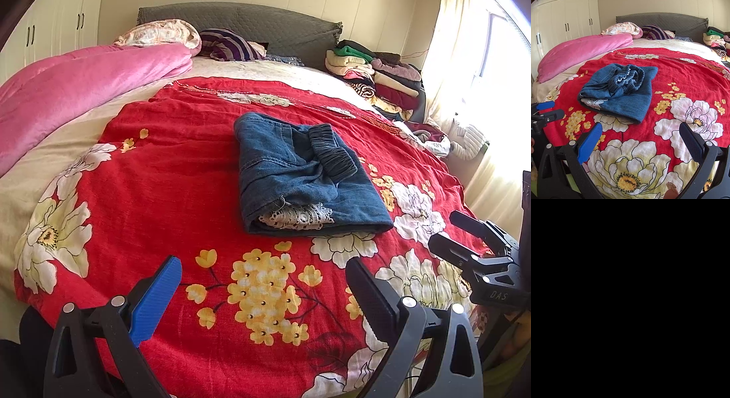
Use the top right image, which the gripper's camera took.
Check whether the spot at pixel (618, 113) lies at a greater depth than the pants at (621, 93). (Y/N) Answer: N
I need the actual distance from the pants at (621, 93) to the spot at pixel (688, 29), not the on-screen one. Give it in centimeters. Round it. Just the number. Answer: 205
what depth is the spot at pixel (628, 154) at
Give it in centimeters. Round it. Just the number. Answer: 15
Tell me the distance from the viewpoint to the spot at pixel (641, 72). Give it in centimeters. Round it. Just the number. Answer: 26
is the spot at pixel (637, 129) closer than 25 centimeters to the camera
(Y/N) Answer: Y
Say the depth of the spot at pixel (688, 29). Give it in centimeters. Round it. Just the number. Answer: 123
